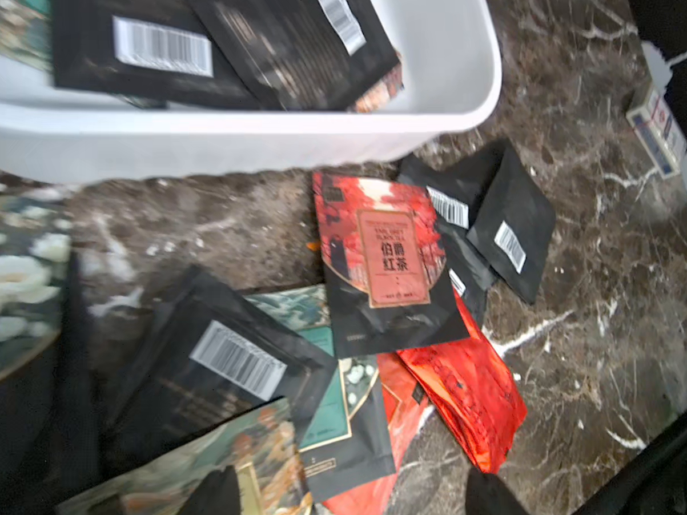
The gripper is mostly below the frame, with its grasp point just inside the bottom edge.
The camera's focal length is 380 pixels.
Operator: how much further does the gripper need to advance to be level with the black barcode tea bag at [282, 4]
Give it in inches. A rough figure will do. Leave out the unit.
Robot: 6
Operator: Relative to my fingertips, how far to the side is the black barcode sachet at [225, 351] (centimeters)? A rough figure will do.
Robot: left: 5
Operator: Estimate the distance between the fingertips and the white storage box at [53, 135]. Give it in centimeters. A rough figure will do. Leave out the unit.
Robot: 11
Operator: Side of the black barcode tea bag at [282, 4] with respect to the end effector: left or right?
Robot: left
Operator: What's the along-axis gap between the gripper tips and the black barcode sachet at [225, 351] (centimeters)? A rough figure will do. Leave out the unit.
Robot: 6
